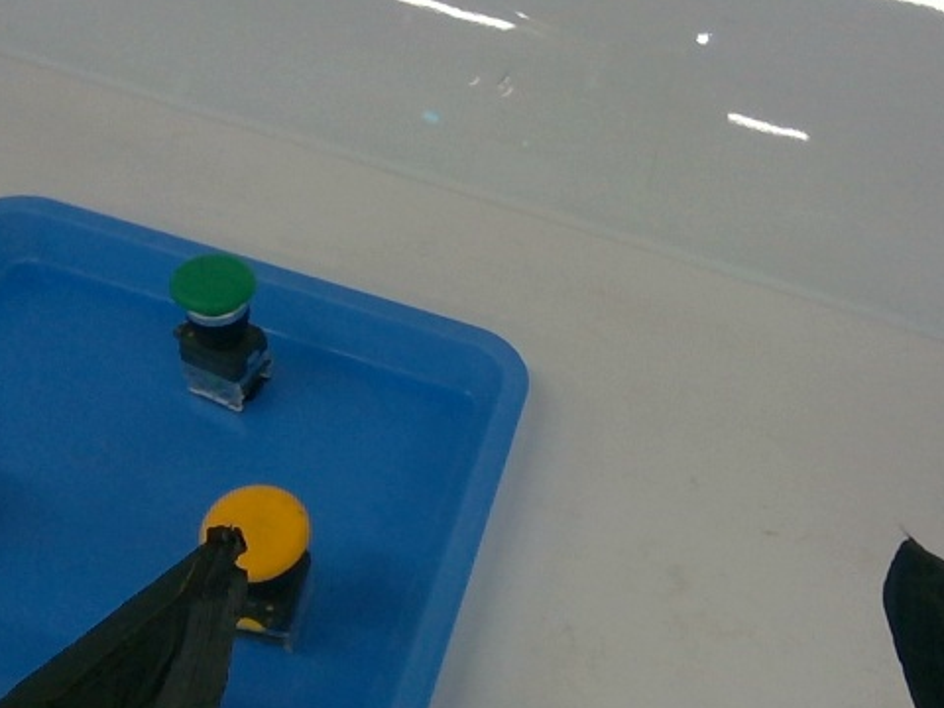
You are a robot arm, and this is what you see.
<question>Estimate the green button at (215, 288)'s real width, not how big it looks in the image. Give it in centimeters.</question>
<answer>3.7 cm</answer>
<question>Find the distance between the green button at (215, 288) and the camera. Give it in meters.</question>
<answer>0.352 m</answer>
